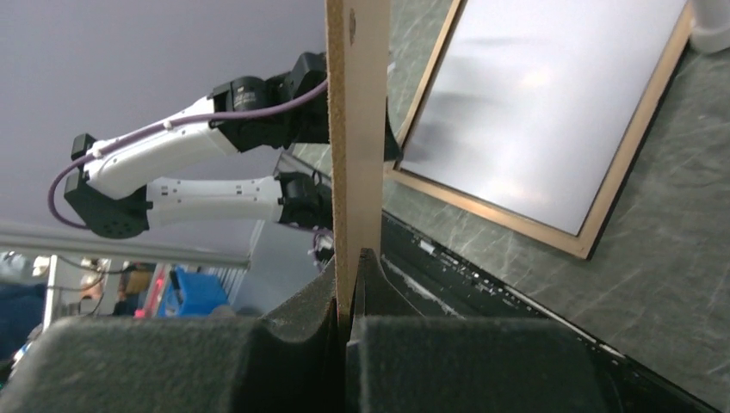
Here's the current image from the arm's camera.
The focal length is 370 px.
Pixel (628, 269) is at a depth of 39.3 centimetres.
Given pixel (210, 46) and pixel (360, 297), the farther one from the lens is pixel (210, 46).
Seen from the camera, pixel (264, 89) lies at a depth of 45.3 centimetres.
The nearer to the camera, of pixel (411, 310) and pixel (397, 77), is pixel (411, 310).
